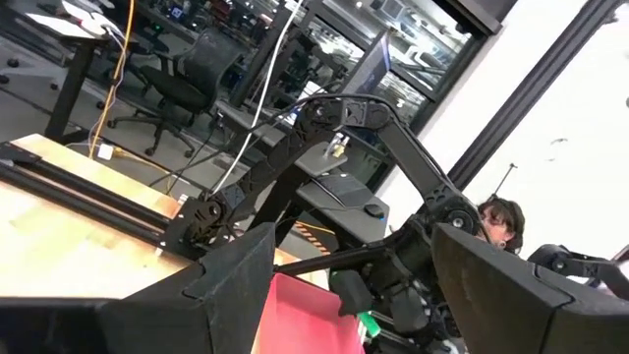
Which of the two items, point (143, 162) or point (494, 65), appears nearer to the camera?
point (143, 162)

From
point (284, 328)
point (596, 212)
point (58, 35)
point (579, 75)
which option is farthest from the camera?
point (579, 75)

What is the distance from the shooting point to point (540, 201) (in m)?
2.658

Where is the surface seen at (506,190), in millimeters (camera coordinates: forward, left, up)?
(2952, -1766, -94)

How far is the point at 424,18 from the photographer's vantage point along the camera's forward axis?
3.091 m

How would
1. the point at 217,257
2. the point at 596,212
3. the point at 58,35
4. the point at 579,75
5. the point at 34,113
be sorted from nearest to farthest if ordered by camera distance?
1. the point at 217,257
2. the point at 58,35
3. the point at 34,113
4. the point at 596,212
5. the point at 579,75

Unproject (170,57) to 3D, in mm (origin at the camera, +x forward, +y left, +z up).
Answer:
(2640, 1227, 1024)

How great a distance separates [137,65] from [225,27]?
0.893 meters

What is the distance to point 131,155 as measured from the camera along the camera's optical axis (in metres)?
2.208

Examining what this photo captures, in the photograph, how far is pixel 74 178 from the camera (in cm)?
59.7

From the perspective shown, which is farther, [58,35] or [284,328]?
[58,35]

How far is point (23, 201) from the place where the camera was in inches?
20.43

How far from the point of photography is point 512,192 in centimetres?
290.0

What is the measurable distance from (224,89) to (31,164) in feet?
7.835

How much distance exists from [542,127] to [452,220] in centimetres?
299.0

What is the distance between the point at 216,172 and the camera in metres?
2.754

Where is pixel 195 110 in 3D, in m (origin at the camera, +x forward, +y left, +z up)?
(2.585, 0.997, 0.566)

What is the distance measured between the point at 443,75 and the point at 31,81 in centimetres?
341.9

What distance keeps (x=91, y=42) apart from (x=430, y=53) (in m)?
2.823

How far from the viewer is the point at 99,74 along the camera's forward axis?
2.655m

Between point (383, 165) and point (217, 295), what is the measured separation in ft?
11.084

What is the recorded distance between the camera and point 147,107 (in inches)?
111.59

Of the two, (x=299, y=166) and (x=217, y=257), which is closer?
(x=217, y=257)
